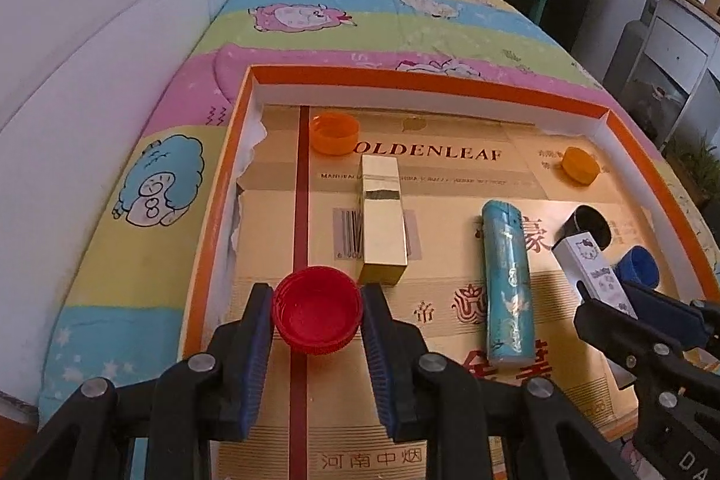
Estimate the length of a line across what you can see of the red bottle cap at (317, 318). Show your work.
Physical span ~ 3.1 cm
Endpoints: (317, 265), (317, 355)
Span in the image = 355 - 265 = 90 px
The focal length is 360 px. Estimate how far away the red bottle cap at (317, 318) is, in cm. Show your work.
Distance = focal length * physical span / span in the image = 360 * 3.1 / 90 = 12.4 cm
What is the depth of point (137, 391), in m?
0.067
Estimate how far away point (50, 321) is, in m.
0.132
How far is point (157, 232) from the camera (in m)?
0.172
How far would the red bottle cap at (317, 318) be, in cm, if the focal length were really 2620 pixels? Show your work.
Distance = focal length * physical span / span in the image = 2620 * 3.1 / 90 = 90.2 cm
